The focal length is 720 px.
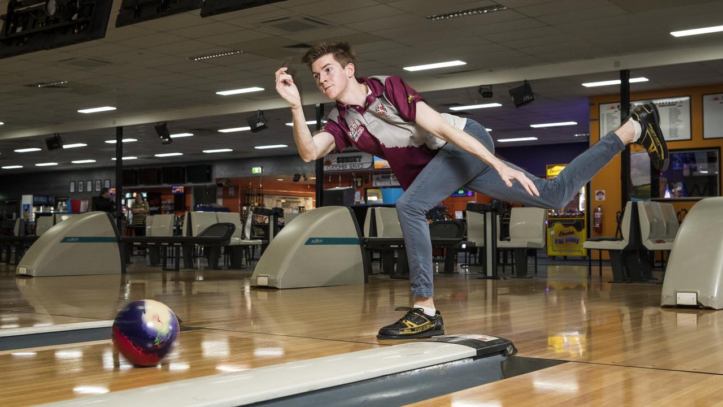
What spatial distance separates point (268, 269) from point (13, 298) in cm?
196

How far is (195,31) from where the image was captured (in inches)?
348

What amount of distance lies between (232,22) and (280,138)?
946 centimetres

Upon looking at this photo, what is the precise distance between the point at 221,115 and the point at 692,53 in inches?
337

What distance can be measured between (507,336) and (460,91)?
959 centimetres

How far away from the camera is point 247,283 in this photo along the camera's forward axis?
6.82 m

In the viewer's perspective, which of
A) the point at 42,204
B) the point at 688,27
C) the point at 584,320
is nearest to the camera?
the point at 584,320

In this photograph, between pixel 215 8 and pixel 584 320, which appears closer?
pixel 584 320

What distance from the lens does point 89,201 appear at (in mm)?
25453

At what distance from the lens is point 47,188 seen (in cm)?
2652

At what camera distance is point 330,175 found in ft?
67.9

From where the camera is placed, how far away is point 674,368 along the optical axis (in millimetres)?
2254

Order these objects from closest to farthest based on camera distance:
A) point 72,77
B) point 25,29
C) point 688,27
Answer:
point 25,29, point 688,27, point 72,77

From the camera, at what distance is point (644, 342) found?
2.86 meters

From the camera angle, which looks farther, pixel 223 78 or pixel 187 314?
pixel 223 78

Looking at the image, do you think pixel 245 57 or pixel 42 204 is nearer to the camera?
pixel 245 57

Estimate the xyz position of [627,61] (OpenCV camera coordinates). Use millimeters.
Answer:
(3775, -2014, 10219)

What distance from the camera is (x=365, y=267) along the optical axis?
6.79m

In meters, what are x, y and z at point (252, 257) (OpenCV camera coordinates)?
(-1.95, 0.97, 12.92)

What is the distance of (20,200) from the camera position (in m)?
26.9

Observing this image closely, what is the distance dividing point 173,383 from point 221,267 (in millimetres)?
9025

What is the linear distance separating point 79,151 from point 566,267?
589 inches

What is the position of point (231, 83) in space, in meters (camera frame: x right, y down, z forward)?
(-2.17, -2.00, 12.04)
